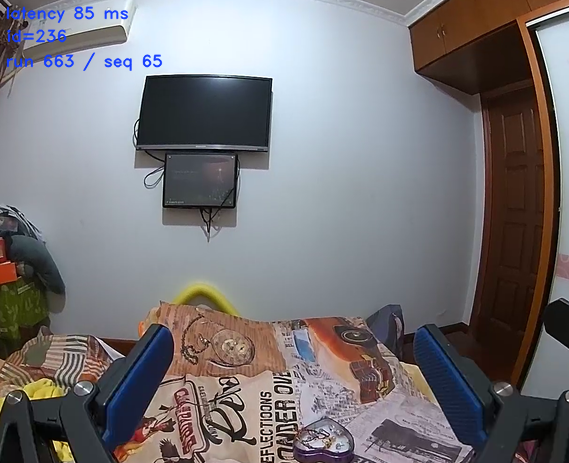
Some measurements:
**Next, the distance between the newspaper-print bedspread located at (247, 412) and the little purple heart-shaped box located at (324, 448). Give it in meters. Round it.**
0.2 m

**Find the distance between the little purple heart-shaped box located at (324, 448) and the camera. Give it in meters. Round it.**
0.4 m

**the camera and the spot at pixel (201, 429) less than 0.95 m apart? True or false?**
true

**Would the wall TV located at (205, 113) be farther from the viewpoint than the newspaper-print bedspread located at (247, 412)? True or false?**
true

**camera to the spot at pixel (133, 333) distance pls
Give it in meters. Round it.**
1.5 m

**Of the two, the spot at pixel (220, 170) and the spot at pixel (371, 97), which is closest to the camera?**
the spot at pixel (220, 170)

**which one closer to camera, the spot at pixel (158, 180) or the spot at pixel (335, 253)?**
the spot at pixel (158, 180)

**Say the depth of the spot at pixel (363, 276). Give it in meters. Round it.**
1.8 m

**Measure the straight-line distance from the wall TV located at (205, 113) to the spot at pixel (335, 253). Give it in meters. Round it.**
1.1 m

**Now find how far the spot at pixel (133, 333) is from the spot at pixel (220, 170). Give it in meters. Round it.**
1.1 m

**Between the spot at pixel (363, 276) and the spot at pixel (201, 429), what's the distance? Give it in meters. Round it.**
1.6 m

